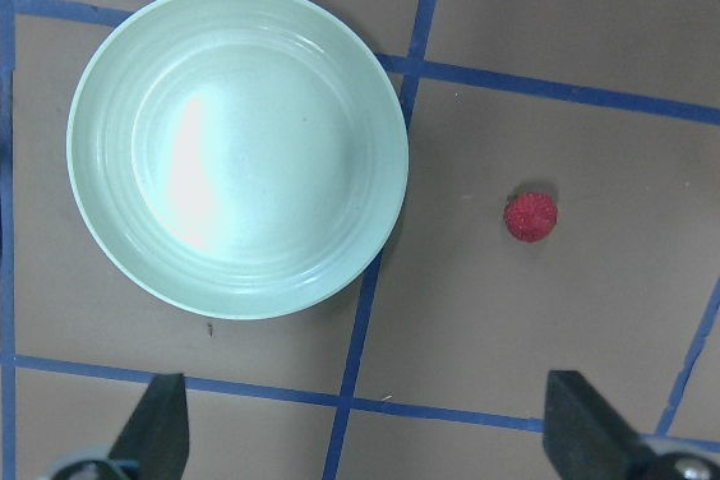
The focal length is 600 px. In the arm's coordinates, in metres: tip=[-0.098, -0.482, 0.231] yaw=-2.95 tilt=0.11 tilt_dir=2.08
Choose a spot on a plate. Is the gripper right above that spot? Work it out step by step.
Plate: at (239, 139)
Going straight down, the gripper lands at: (335, 195)
Error right in the picture: about -0.058 m
Error up in the picture: about 0.037 m
Picture right, in the arm's axes = (cos(yaw), sin(yaw)) = (cos(-2.95), sin(-2.95)) = (-0.982, -0.190)
Picture up, in the arm's axes = (-sin(yaw), cos(yaw)) = (0.190, -0.982)
Move = error right * picture right + error up * picture up = -0.058 * (-0.982, -0.190) + 0.037 * (0.190, -0.982) = (0.064, -0.025) m
Goal = tip + move = (-0.098, -0.482) + (0.064, -0.025) = (-0.034, -0.507) m
Distance to move = sqrt(0.064^2 + (-0.025)^2) = 0.069 m
Lined up (within 0.02 m)? 0.069 >= 0.02, so no
